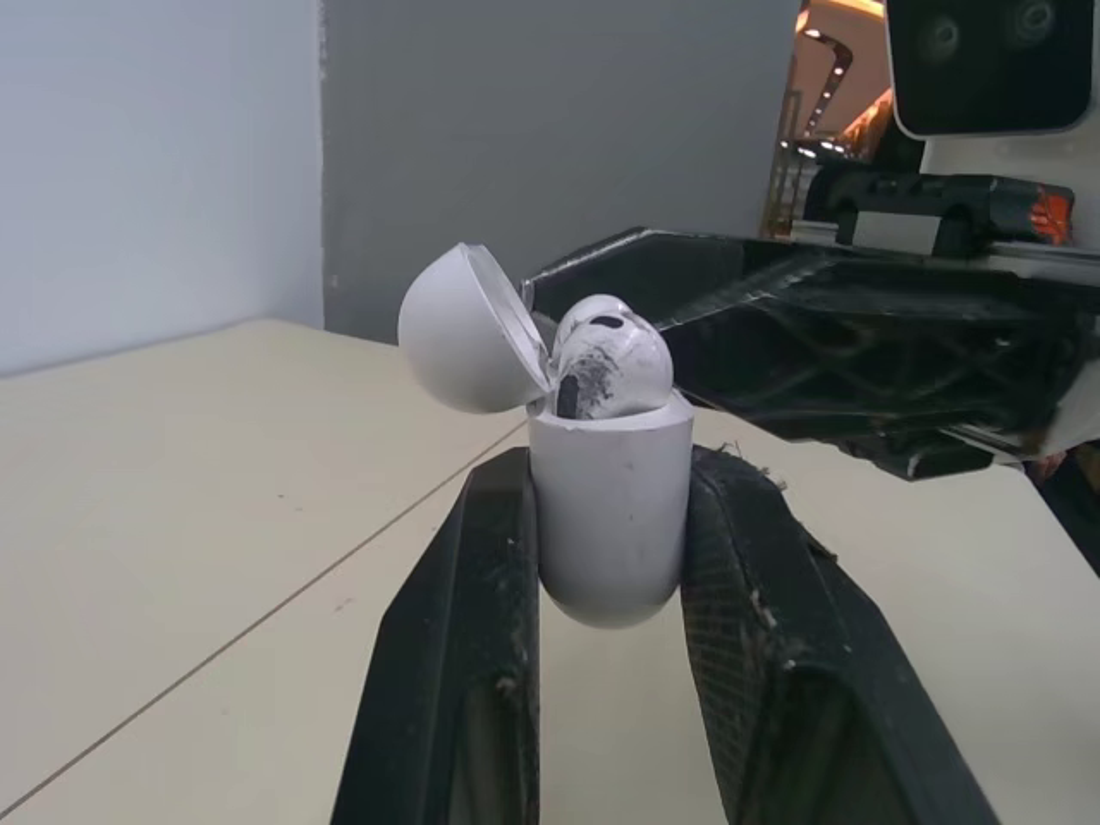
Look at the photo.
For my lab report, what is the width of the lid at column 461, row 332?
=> Around 1.6 cm across.
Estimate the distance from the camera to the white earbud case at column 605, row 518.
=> About 7.7 cm.
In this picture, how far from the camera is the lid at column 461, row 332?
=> It's about 7.7 cm away.
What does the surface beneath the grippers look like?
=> It is a plain, cream-coloured surface with a thin dark line running across it.
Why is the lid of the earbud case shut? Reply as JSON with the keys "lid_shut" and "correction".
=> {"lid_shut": false, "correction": "The lid is not shut; it is flipped open to the left."}
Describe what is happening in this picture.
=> A dark gripper holds a small white earbud case upright between its two jaws, with the case's lid open and earbuds showing inside. Another dark robotic gripper reaches in from the right, just behind the case. Below is a pale surface with a thin line across it, and behind it are light and grey walls.
